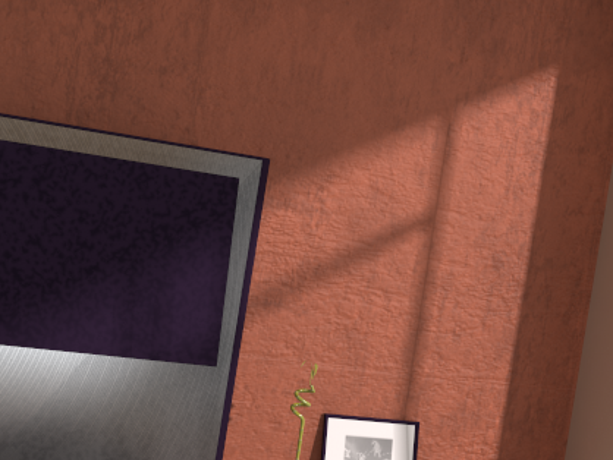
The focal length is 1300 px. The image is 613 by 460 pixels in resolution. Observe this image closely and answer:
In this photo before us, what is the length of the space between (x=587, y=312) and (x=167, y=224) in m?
2.22

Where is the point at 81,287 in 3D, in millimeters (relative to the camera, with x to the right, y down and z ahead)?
(-829, 215, 4799)

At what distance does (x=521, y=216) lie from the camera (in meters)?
5.94

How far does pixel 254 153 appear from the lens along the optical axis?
546 cm

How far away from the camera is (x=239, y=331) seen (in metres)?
5.04

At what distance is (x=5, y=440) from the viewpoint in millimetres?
4693

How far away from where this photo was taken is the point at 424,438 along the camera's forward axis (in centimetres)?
582

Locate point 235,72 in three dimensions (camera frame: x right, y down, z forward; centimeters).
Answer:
(-29, -65, 542)

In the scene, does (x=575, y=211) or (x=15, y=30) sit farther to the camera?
(x=575, y=211)

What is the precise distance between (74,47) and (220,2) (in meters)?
0.63

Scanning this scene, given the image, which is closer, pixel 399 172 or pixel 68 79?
pixel 68 79

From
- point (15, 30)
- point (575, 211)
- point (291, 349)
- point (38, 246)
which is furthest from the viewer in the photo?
point (575, 211)

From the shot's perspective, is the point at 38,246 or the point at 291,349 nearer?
the point at 38,246

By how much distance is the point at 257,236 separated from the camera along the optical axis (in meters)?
5.10

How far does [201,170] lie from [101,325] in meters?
0.70

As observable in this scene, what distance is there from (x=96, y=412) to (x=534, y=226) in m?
2.27

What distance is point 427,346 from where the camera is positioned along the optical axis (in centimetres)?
580

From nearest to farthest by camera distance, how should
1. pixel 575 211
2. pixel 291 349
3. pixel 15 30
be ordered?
1. pixel 15 30
2. pixel 291 349
3. pixel 575 211

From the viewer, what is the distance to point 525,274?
5.96m

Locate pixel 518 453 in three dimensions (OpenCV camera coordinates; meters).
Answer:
(0.99, 1.04, 6.00)

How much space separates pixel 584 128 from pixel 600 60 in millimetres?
317

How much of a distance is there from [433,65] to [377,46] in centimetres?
28

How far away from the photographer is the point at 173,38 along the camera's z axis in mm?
5317
